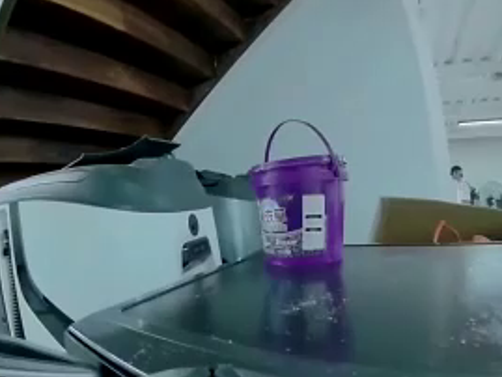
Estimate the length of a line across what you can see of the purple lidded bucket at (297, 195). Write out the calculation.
Real size: about 14.1 cm
Edge pixels: (256, 197), (344, 197)
Size in pixels = 344 - 256 = 88 px
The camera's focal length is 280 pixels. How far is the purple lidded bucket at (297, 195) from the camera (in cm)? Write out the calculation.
Distance from the camera = focal length * real size / size in pixels = 280 * 14.1 / 88 = 44.9 cm
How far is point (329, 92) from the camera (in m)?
1.362
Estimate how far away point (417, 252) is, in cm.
43.9
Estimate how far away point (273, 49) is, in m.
1.457
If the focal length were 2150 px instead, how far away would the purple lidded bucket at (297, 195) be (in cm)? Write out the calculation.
Distance from the camera = focal length * real size / size in pixels = 2150 * 14.1 / 88 = 344.5 cm
